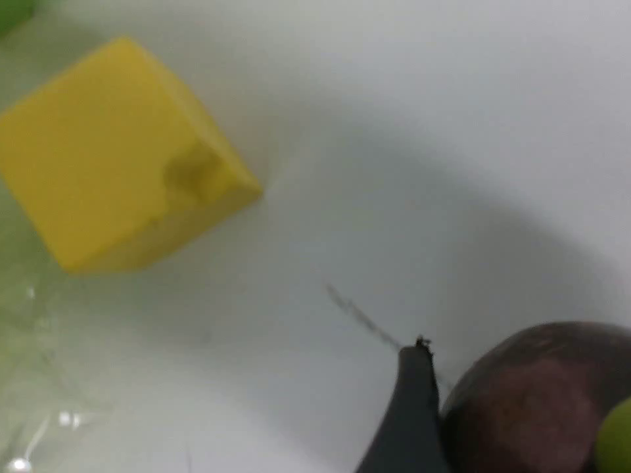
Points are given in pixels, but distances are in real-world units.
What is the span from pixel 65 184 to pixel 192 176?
24 millimetres

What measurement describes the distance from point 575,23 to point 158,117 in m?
0.101

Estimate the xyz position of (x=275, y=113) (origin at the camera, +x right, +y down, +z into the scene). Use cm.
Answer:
(-1.0, -3.1, 15.2)

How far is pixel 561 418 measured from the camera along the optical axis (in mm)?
80

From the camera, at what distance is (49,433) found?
0.154 metres

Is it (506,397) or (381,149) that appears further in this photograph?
(381,149)

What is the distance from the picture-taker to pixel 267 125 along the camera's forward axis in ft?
0.498

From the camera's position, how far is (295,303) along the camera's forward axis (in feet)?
0.488

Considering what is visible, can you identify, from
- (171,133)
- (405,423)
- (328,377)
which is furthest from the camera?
(328,377)

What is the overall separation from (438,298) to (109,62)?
3.52 inches

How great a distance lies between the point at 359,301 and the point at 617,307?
0.062m

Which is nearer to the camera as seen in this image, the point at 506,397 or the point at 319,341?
the point at 506,397

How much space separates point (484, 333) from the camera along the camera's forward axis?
14.3 cm

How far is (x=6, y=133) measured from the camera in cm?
12.4

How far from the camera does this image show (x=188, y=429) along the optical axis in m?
0.151

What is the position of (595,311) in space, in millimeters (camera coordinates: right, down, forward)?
(67, 18, 140)

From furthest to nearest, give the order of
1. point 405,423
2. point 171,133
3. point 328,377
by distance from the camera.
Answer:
point 328,377 > point 171,133 > point 405,423

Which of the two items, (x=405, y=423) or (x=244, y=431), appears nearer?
(x=405, y=423)

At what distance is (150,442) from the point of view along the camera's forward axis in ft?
0.498

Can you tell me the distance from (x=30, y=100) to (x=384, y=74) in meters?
0.079

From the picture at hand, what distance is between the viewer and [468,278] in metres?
0.144

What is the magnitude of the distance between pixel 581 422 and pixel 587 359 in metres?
0.011

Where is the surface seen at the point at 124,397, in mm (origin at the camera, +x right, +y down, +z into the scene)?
(-48, 41, 153)
